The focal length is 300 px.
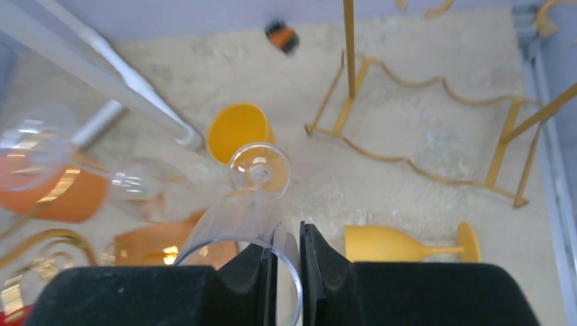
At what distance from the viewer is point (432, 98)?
19.88 inches

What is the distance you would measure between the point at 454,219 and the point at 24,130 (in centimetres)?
51.4

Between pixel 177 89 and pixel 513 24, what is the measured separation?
0.641 m

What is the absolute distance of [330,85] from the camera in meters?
0.549

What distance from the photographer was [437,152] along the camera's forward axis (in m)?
0.480

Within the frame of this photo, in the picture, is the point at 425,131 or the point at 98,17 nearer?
the point at 425,131

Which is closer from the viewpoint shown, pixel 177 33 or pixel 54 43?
pixel 54 43

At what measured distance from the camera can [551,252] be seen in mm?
414

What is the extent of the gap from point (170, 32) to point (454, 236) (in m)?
0.682

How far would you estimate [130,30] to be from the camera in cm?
64.4

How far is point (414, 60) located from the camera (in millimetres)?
529

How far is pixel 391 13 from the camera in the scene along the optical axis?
561 millimetres

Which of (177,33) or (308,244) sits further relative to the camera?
(177,33)

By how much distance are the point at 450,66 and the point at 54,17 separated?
78.9cm

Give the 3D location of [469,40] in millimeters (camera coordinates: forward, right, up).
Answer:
(520, 311, 226)

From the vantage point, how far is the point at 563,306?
0.396 meters

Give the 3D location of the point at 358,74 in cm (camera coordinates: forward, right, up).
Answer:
(53.8, 11.8, 17.0)

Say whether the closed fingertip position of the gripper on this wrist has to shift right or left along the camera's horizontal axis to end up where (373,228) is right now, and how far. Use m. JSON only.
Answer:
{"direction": "right", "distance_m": 0.113}

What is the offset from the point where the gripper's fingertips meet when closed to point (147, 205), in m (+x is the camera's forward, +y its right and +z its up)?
(0.160, -0.152, -0.014)

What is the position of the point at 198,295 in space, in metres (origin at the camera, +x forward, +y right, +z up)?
(0.031, -0.010, -0.014)

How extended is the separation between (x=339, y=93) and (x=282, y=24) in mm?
196

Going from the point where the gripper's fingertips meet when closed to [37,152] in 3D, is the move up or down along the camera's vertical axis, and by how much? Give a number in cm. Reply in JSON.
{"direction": "up", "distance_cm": 3.7}

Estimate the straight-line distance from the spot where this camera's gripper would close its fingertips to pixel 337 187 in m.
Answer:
0.355

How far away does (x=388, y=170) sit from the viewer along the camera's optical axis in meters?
0.487

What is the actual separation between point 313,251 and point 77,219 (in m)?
0.363

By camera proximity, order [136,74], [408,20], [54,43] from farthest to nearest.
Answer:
[136,74] > [408,20] > [54,43]

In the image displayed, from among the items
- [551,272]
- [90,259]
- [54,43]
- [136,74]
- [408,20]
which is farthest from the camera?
[136,74]
